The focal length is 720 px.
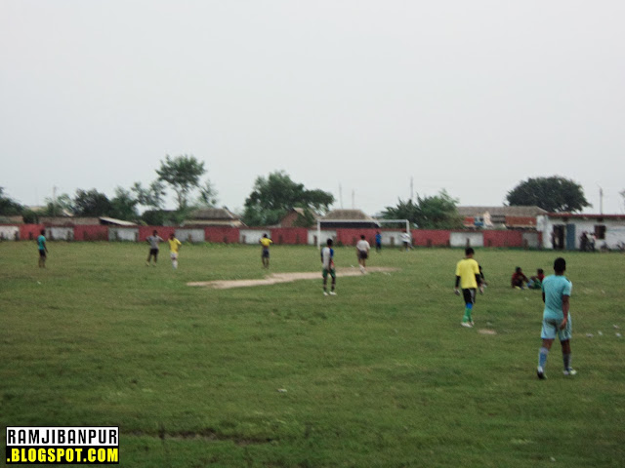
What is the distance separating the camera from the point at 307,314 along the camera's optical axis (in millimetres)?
17453

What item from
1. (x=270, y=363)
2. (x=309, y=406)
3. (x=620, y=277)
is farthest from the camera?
(x=620, y=277)

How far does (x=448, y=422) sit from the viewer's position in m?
7.89

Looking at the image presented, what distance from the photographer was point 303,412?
821cm

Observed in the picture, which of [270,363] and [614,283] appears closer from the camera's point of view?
[270,363]

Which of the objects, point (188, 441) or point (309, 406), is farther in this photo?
point (309, 406)

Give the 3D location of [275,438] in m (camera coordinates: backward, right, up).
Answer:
(-7.26, -0.37, -2.06)

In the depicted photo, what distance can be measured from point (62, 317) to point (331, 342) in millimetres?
6657

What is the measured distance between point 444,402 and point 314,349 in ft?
13.3

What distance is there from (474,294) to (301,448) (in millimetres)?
10017

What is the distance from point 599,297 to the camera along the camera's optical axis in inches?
879

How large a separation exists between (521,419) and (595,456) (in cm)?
135

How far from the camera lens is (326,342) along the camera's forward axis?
13281mm

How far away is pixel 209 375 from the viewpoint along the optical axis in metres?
10.2

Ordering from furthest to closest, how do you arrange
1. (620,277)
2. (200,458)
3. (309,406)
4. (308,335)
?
(620,277)
(308,335)
(309,406)
(200,458)

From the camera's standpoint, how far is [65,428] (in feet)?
24.1

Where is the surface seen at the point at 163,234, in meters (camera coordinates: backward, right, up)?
(-75.44, -15.56, -0.05)

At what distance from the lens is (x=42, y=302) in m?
19.1

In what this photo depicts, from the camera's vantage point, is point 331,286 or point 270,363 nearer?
point 270,363

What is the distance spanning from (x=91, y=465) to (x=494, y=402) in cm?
486

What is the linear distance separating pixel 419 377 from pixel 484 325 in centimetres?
627

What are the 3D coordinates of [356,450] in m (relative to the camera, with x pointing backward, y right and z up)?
(-6.88, 0.42, -2.07)

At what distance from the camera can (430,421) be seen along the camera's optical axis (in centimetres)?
791
